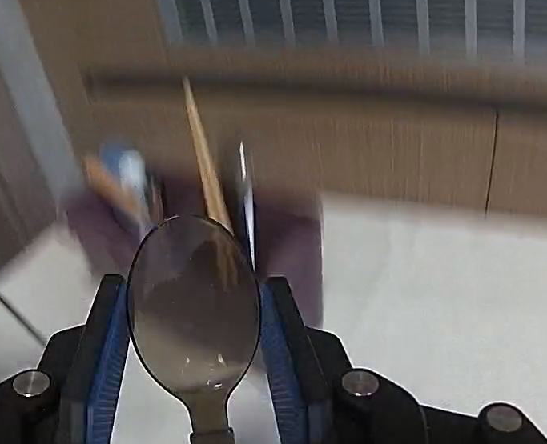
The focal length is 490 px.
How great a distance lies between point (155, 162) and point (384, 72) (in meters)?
0.292

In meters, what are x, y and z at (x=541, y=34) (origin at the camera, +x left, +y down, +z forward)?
(-0.202, -0.126, 0.304)

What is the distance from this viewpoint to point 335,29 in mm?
370

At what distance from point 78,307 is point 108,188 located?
11.2 centimetres

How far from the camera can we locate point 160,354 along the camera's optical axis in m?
0.113

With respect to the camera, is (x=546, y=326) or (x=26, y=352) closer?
(x=546, y=326)

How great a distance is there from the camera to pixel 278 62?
41.1cm

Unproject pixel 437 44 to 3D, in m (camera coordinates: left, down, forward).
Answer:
(-0.129, -0.130, 0.345)

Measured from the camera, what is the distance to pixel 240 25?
399 millimetres

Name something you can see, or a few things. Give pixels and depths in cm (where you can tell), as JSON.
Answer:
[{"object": "spoon", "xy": [195, 306]}, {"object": "dark purple holder", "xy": [109, 226], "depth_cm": 34.2}, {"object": "white table", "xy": [517, 339], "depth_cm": 31.6}, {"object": "slatted vent", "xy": [476, 19], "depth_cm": 31.9}, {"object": "chopstick", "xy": [199, 146]}]

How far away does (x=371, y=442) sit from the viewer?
2.82 inches

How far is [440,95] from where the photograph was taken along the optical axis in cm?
37.5

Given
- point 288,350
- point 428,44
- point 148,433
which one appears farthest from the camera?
point 428,44

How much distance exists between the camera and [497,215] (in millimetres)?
415

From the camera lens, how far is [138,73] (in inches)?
19.02

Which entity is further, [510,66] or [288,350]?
[510,66]

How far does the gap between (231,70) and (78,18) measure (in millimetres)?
187

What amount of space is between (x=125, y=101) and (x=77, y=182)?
6.61 inches
